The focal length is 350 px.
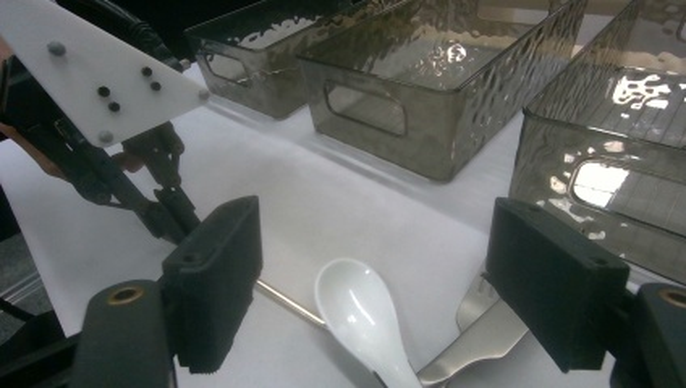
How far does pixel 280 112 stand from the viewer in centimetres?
37.2

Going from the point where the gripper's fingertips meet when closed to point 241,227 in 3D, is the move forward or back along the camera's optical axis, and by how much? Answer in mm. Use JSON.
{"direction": "back", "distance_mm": 30}

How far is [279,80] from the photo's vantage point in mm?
353

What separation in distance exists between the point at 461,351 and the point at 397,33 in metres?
0.34

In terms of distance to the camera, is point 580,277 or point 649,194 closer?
point 580,277

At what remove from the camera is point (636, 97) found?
314mm

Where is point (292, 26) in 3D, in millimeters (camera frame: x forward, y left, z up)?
(512, 74, 245)

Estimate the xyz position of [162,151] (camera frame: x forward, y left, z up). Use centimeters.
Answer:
(23.0, 11.8, 2.8)

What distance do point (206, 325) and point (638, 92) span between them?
407 mm

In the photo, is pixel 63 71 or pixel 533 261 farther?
pixel 63 71

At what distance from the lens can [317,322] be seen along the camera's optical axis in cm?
19.9

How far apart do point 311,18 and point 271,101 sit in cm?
24.2

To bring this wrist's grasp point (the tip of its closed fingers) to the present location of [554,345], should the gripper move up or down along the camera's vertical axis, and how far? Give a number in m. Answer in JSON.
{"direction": "down", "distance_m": 0.027}

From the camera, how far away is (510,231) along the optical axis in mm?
92

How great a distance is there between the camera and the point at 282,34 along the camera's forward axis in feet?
1.65

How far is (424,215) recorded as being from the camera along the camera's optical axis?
9.78 inches

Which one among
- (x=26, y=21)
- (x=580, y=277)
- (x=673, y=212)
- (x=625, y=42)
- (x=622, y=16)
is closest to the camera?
(x=580, y=277)

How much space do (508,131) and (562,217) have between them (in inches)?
4.75

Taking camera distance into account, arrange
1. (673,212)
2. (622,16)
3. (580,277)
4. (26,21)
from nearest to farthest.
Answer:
(580,277) → (26,21) → (673,212) → (622,16)

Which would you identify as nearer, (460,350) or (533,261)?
(533,261)

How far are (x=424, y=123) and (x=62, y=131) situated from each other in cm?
21.3

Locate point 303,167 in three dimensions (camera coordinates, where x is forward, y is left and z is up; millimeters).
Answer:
(310, 34, 23)

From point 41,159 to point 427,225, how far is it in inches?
9.06

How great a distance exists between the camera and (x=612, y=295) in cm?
6.8

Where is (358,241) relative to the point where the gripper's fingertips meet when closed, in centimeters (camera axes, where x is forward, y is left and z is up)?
(12.7, -0.2, -2.6)

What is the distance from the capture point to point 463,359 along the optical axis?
16.1cm

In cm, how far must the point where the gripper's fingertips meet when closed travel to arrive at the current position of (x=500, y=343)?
10.2
